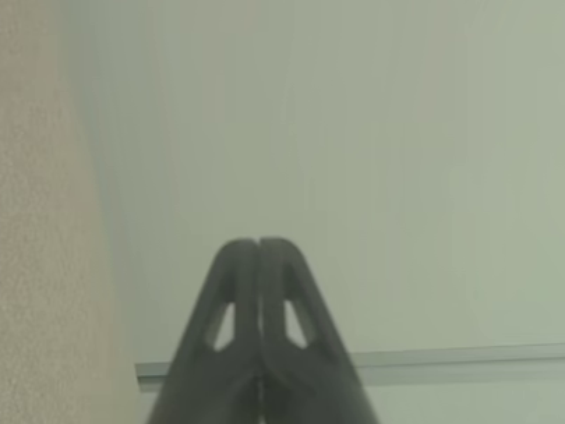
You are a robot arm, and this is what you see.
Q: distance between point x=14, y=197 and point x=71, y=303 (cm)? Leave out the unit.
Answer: 9.6
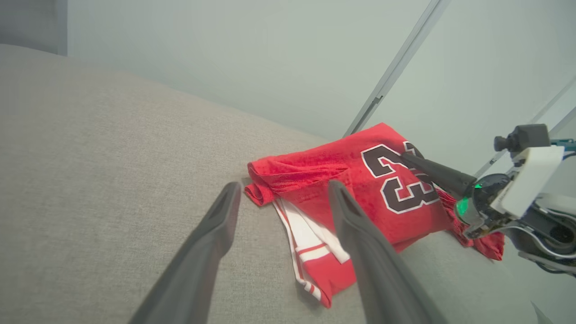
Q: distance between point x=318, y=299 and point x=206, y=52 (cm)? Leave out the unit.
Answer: 72.7
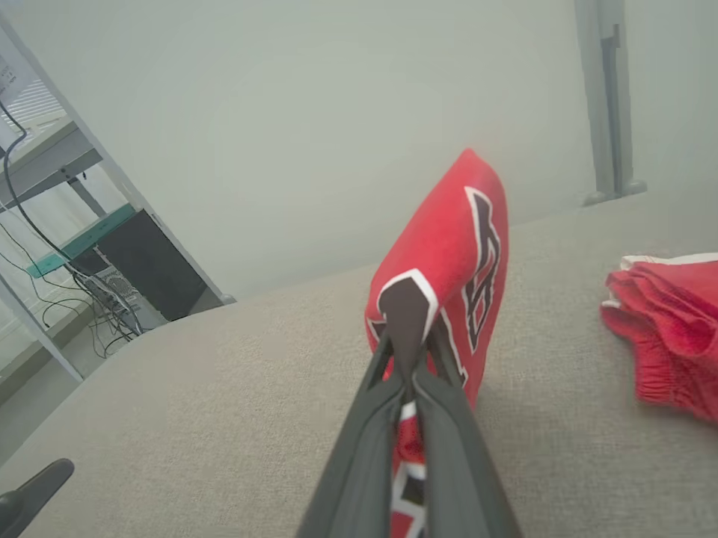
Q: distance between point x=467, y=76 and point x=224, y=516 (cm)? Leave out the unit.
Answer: 66.7
